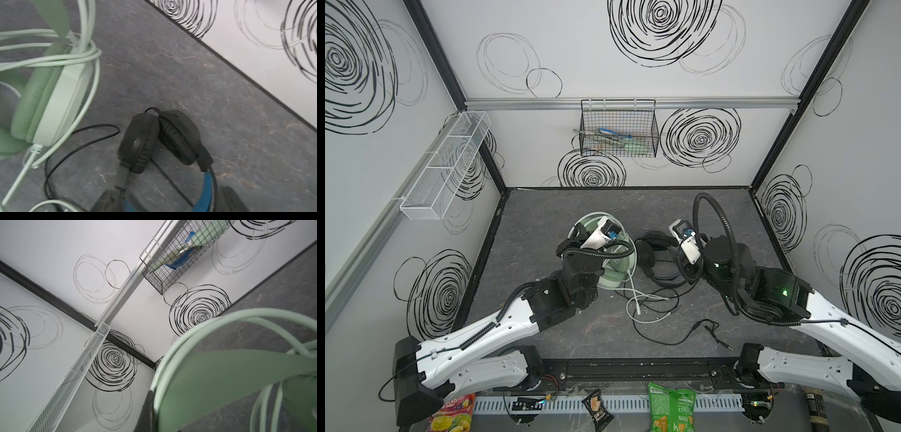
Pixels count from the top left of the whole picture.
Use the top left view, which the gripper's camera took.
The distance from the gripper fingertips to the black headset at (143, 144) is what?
about 262 mm
